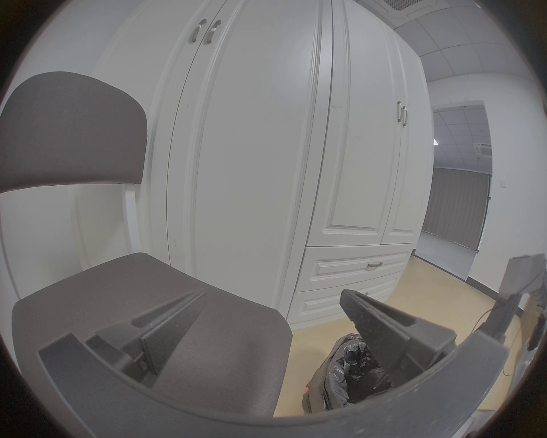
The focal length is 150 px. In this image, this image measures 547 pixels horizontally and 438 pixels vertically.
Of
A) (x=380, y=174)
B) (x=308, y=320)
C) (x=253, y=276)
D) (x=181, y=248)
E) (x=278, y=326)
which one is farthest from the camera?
(x=308, y=320)

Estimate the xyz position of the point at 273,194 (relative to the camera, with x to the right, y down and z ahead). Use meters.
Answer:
(0.003, -0.064, 0.385)

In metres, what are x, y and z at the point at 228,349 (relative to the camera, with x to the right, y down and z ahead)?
(-0.049, 0.145, 0.127)

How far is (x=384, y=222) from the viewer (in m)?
0.538

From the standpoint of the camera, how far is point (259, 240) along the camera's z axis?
408 millimetres

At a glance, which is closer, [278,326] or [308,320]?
[278,326]

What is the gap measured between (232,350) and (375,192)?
610 mm

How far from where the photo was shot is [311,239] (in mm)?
453

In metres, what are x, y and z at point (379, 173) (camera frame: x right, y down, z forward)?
(0.398, -0.173, 0.464)

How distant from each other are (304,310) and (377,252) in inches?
16.22

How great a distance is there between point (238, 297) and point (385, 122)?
2.401ft

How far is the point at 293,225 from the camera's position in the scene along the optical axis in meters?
0.424

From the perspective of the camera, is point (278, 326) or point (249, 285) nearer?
point (278, 326)

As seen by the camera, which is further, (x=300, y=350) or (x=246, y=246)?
(x=300, y=350)

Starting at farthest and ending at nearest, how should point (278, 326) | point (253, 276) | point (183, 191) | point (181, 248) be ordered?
point (253, 276) > point (181, 248) > point (183, 191) > point (278, 326)

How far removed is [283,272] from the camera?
459mm

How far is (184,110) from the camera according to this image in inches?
10.63

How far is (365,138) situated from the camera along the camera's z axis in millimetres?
412

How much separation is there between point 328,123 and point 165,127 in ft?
1.429

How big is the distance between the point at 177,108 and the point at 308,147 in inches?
13.95

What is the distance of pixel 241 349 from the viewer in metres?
0.130

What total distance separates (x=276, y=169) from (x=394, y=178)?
51.7cm

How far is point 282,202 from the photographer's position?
397 mm
